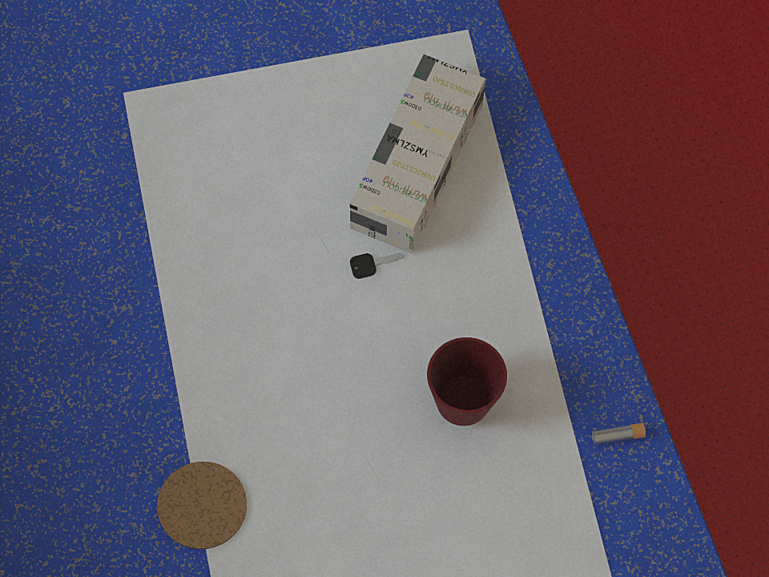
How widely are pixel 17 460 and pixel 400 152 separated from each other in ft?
1.573

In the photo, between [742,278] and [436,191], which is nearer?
[436,191]

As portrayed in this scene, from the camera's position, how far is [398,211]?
1.801 meters

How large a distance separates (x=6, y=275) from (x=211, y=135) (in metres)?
0.253

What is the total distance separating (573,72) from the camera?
274.1 cm

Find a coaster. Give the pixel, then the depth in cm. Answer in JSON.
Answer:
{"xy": [202, 505], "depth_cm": 174.9}

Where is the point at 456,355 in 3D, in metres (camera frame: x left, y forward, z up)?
(-0.070, 1.761, -0.064)

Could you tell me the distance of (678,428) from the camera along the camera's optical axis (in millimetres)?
2537

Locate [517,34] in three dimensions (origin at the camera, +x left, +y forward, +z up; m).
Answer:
(-0.201, 2.764, 0.382)

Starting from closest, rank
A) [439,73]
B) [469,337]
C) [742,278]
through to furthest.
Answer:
[469,337] < [439,73] < [742,278]

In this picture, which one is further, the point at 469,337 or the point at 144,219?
the point at 144,219

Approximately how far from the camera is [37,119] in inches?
75.01

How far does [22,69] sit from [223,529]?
0.545 m

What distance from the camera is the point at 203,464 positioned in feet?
5.788

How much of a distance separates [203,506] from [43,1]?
586 millimetres

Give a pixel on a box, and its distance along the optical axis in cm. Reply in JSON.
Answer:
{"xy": [416, 154], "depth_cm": 182.5}

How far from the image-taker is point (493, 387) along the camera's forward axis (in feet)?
5.801

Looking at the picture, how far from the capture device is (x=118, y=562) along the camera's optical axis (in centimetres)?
173.3

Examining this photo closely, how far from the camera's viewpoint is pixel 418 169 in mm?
1818
